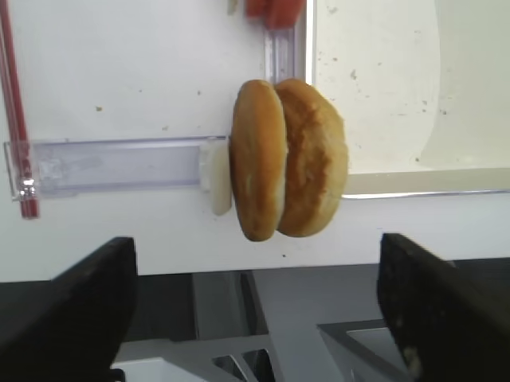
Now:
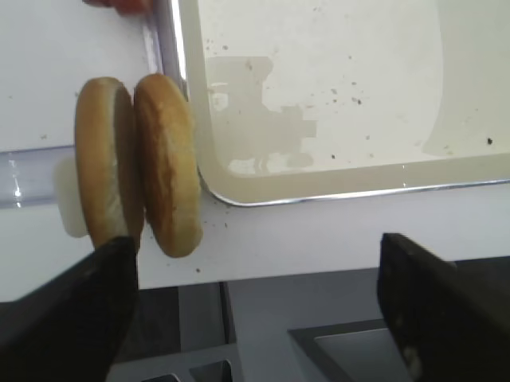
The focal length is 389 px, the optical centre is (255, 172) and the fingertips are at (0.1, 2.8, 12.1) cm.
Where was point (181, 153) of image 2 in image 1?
[337, 146]
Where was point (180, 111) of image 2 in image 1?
[332, 111]
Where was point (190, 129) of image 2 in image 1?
[341, 126]
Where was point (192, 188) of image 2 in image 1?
[344, 175]
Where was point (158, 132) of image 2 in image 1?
[308, 128]
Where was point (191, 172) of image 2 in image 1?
[344, 162]
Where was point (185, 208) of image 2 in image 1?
[334, 192]
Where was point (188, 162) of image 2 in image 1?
[342, 154]
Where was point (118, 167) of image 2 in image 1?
[285, 154]
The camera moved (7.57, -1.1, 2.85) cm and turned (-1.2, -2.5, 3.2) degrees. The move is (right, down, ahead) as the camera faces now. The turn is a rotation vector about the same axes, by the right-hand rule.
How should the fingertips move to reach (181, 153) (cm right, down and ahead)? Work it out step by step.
Match in image 1: (337, 146)
Lens distortion: small
With the camera's turn undone = (337, 146) rotated by (1.2, 2.5, -3.2) degrees = (353, 132)
Shift in x = 353 - 181 = 172 px
Pixels from centre = 353 - 255 = 98 px
Depth = (focal length × move right - pixels from centre × move ahead) / shift = (389 × 7.57 - 98 × 2.85) / 172 = (2944.73 - 279.3) / 172 = 2665.43 / 172 = 15.5 cm
Right of the camera = (x - centre x) × depth / focal length = (181 - 255) × 15.5 / 389 = -2.9 cm
Down from the camera = (y - centre y) × depth / focal length = (153 - 172) × 15.5 / 389 = -0.8 cm
From the fingertips = (right, down, depth) - fingertips = (-2.9, -0.8, 15.5) - (0.1, 2.8, 12.1) = (-3.0, -3.6, 3.4) cm
Between the fingers? no
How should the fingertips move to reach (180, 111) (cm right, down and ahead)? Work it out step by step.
Match in image 1: (332, 111)
Lens distortion: small
With the camera's turn undone = (332, 111) rotated by (1.2, 2.5, -3.2) degrees = (346, 97)
Shift in x = 346 - 180 = 166 px
Pixels from centre = 346 - 255 = 91 px
Depth = (focal length × move right - pixels from centre × move ahead) / shift = (389 × 7.57 - 91 × 2.85) / 166 = (2944.73 - 259.35) / 166 = 2685.38 / 166 = 16.2 cm
Right of the camera = (x - centre x) × depth / focal length = (180 - 255) × 16.2 / 389 = -3.1 cm
Down from the camera = (y - centre y) × depth / focal length = (111 - 172) × 16.2 / 389 = -2.5 cm
From the fingertips = (right, down, depth) - fingertips = (-3.1, -2.5, 16.2) - (0.1, 2.8, 12.1) = (-3.2, -5.3, 4.1) cm
Between the fingers? no
